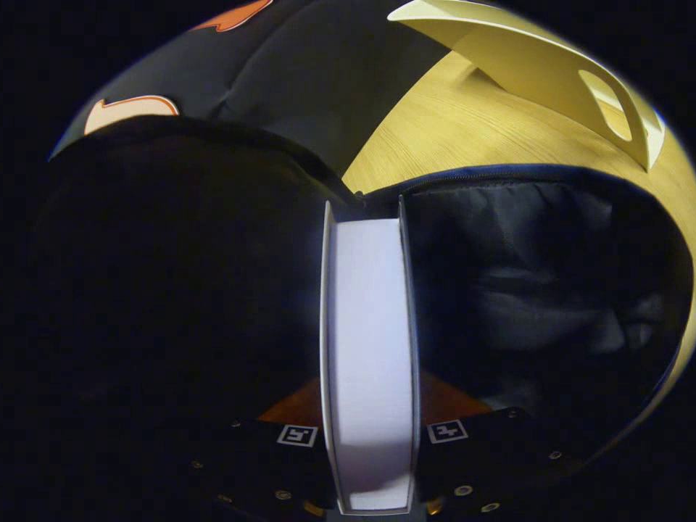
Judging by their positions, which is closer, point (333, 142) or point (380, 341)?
point (380, 341)

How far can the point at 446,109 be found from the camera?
26.1 cm

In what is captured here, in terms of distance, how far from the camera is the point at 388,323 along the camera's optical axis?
3.31 inches

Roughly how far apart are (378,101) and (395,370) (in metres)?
0.48

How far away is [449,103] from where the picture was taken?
0.26 m

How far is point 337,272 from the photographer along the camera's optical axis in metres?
0.10

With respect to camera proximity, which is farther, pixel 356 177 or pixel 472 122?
pixel 356 177

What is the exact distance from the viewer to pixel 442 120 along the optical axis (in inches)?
10.57

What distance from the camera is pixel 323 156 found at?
45.3 centimetres

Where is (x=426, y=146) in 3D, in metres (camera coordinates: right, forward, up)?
(0.116, 0.297, 0.198)

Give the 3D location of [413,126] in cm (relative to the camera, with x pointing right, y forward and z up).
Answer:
(10.7, 32.3, 26.3)

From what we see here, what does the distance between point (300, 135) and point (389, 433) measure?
0.49 m

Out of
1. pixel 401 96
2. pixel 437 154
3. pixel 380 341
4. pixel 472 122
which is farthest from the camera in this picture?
pixel 401 96

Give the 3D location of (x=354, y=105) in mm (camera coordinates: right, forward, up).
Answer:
(6, 342, 332)

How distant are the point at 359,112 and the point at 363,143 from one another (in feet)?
0.30

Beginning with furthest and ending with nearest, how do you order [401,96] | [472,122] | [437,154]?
[401,96] > [437,154] > [472,122]

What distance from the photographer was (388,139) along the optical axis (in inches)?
14.87

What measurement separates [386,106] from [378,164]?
151mm

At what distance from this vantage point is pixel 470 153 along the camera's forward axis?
229mm

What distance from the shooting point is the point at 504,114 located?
0.18 meters

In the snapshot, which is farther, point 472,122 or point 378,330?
point 472,122

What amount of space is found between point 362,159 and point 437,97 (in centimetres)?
22.0
